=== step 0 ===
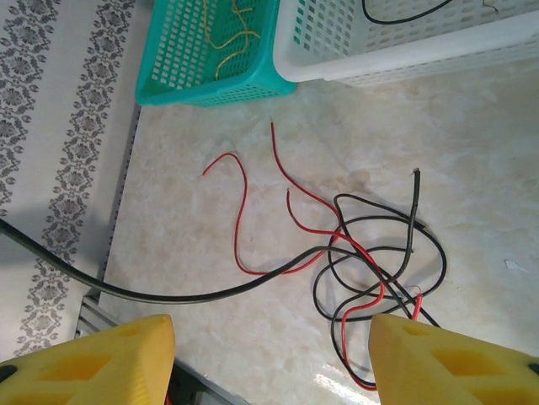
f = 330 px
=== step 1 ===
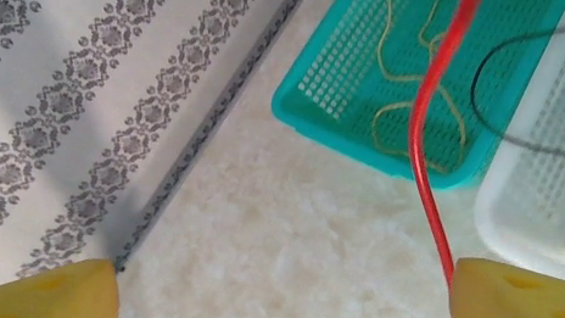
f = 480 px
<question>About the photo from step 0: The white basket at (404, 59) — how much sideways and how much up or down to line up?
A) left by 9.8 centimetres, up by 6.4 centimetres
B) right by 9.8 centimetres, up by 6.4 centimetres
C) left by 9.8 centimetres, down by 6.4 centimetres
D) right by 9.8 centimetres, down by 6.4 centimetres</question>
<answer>B</answer>
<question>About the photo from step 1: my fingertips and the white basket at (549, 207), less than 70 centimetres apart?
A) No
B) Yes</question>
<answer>B</answer>
